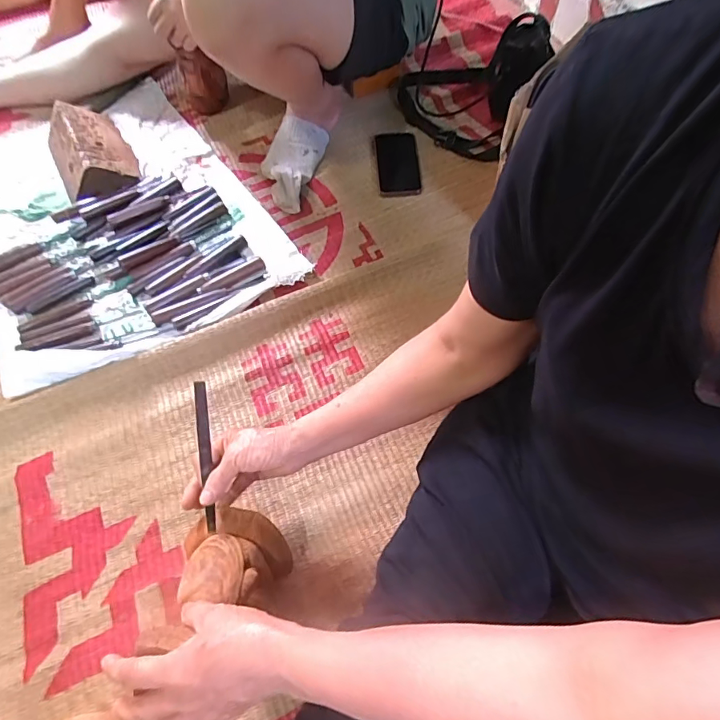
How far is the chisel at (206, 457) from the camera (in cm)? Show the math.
Edge pixels: (199, 380), (211, 533)
Actual size parallel to the image plane ≈ 16.9 cm
Apparent size = sqrt((211 - 199)^2 + (533 - 380)^2) = 153 px
Focal length ≈ 460 px
Depth = focal length * actual size / apparent size = 460 * 16.9 / 153 = 50.8 cm
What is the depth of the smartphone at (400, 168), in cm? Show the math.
Edge pixels: (393, 132), (401, 196)
Actual size parallel to the image plane ≈ 12.0 cm
Apparent size = sqrt((401 - 393)^2 + (196 - 132)^2) = 64 px
Depth = focal length * actual size / apparent size = 460 * 12.0 / 64 = 86.2 cm
